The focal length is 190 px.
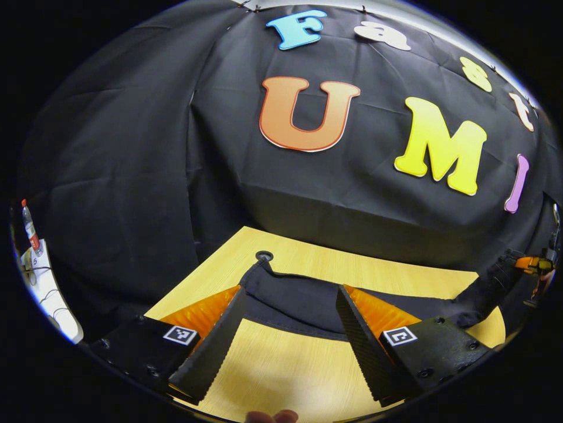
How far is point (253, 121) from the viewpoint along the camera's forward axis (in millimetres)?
563

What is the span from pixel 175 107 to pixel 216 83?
0.177 metres

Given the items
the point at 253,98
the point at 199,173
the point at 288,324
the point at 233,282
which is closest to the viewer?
the point at 288,324

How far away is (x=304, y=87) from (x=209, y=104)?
0.338 m

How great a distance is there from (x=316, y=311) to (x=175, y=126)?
0.784 m

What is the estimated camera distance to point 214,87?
51.0cm

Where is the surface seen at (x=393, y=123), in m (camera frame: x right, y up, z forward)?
(0.324, 0.300, 0.424)

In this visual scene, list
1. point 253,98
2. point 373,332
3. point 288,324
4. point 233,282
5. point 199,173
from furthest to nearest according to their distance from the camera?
1. point 199,173
2. point 253,98
3. point 233,282
4. point 288,324
5. point 373,332

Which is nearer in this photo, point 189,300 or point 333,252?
point 189,300

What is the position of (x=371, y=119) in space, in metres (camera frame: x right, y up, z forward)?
(0.257, 0.311, 0.444)

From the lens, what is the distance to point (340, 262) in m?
0.562

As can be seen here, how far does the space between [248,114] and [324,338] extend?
0.737 m

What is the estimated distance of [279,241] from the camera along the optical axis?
0.652 meters

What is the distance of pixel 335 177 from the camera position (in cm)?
54.0

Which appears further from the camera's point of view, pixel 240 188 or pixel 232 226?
pixel 232 226

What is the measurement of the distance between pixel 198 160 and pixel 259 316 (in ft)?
2.048

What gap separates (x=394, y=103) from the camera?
1.294 ft

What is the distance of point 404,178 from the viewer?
0.469 metres

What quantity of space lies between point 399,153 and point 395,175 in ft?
0.267

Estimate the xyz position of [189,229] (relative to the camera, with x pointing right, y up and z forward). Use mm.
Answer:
(-389, -82, 722)

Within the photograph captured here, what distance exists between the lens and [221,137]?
589 mm

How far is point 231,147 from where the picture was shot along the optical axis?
1.975ft

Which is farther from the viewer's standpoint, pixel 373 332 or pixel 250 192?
pixel 250 192
